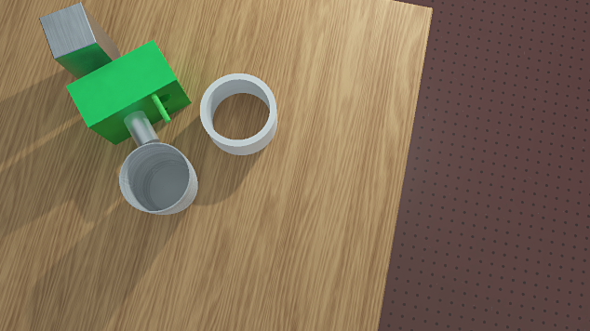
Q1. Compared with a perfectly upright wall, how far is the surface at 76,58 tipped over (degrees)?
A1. 0

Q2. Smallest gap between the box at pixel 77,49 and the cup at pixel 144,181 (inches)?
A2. 4.7

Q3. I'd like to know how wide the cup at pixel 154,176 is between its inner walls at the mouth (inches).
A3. 2.9

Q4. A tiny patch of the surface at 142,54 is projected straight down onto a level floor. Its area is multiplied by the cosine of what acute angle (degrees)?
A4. 0

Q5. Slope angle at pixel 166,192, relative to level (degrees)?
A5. 0

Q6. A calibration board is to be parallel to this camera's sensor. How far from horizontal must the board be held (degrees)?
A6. 11

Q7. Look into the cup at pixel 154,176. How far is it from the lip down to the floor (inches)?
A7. 3.2

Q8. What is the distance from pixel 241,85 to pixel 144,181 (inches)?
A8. 6.6

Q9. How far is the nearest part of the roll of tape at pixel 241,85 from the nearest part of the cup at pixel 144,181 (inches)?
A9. 1.5

